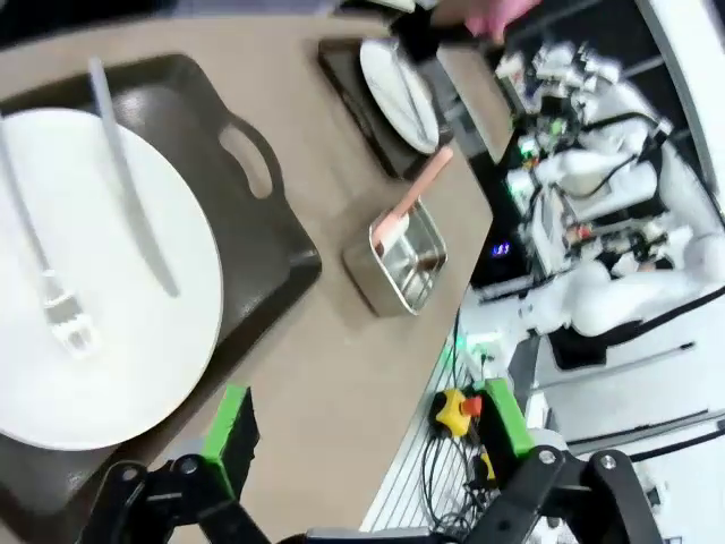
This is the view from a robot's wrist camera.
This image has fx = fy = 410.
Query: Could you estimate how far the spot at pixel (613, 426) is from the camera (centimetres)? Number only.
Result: 256.2
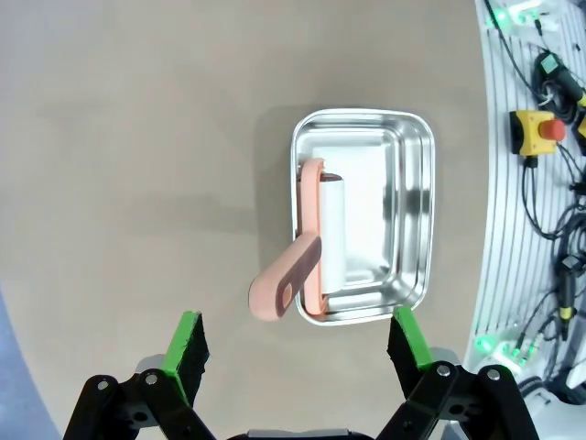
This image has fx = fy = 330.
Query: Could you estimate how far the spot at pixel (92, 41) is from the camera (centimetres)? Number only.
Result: 25.6
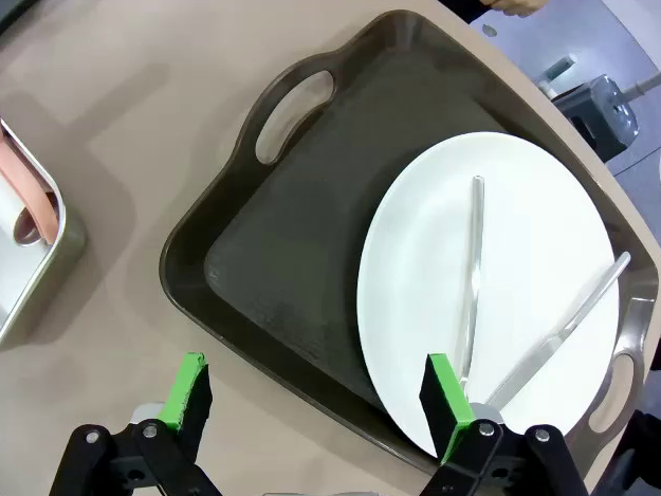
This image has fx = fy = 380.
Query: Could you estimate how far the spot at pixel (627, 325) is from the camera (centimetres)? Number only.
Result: 30.8
